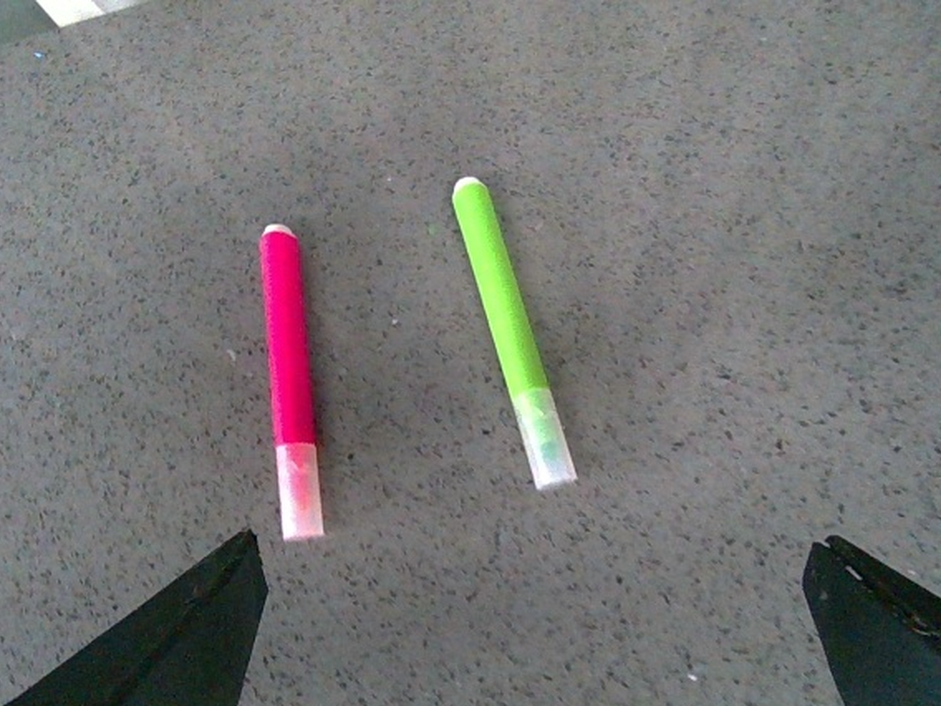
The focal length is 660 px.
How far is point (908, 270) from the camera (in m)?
0.247
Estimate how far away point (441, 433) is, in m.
0.257
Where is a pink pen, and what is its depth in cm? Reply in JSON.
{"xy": [279, 247], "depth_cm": 27.7}
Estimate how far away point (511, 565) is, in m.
0.240
